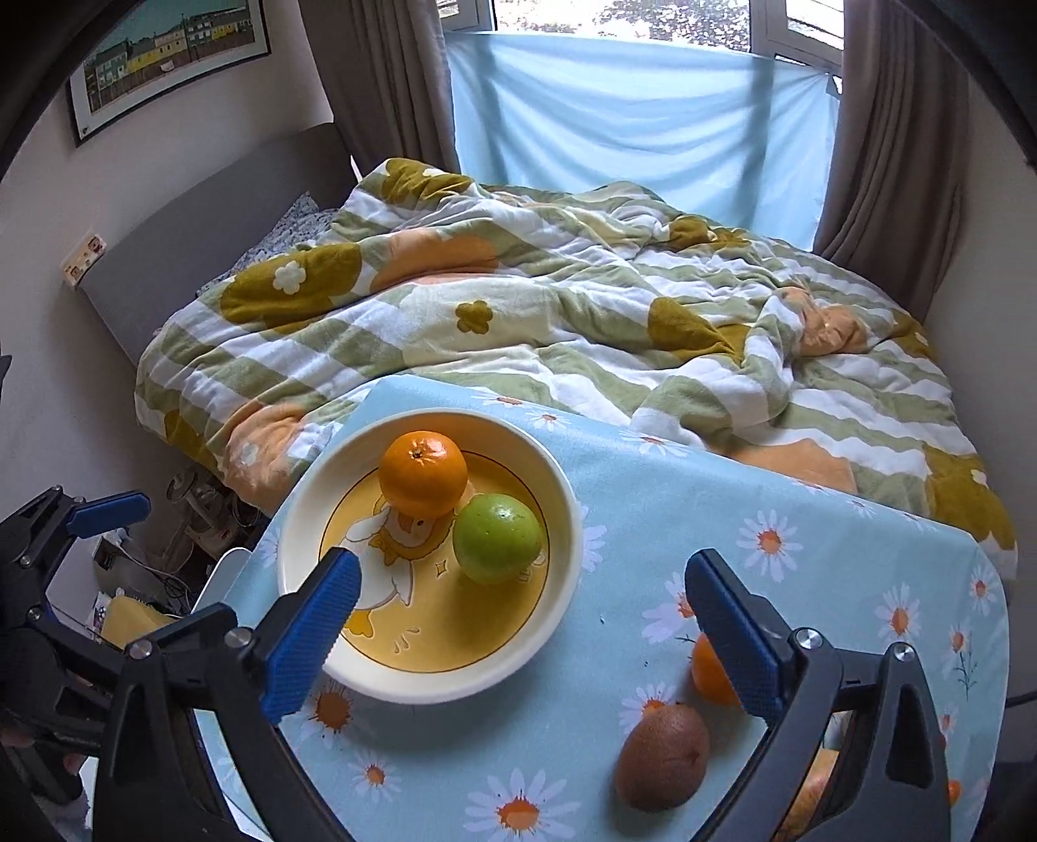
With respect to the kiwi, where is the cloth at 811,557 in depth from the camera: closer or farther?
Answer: Farther
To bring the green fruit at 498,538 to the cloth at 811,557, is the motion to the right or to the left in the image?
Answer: Right
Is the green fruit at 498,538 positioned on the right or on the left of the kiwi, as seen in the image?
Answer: Left
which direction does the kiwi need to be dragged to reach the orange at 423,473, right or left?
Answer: Left
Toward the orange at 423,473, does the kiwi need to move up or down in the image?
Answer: Up
